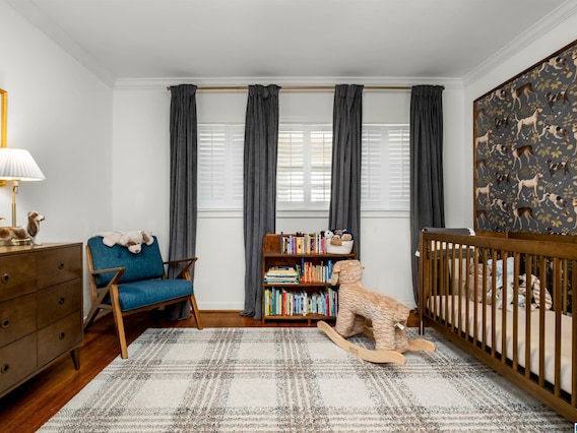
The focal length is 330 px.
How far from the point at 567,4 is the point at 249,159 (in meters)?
2.65

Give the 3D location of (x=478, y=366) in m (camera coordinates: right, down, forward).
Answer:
(1.24, 0.98, 2.22)

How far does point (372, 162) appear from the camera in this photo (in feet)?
11.8

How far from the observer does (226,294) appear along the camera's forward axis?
139 inches

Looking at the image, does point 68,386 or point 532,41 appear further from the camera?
point 532,41

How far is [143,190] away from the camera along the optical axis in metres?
3.49

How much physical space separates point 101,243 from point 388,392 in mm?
2459

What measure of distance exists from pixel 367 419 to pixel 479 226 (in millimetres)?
2462

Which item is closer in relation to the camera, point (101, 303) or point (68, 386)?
point (68, 386)

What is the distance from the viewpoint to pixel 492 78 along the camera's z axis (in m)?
3.20

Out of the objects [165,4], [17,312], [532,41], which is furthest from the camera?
[532,41]

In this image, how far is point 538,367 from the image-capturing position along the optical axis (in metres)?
1.60

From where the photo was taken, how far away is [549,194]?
2.52m

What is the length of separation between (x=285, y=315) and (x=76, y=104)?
105 inches

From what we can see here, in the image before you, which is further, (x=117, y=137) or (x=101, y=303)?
(x=117, y=137)

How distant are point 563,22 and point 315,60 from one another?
1.82 metres

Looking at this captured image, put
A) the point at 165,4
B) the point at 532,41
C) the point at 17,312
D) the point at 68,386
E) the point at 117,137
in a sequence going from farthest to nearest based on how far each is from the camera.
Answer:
1. the point at 117,137
2. the point at 532,41
3. the point at 165,4
4. the point at 68,386
5. the point at 17,312

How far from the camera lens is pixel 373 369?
7.15ft

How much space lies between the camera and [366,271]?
11.8 ft

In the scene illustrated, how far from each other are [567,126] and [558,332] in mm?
1632

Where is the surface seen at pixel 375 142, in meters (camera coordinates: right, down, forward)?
(0.93, -0.79, 3.61)

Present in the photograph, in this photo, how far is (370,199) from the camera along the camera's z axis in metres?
3.60

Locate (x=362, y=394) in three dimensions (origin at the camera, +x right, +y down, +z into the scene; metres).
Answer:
(0.41, 0.99, 1.87)
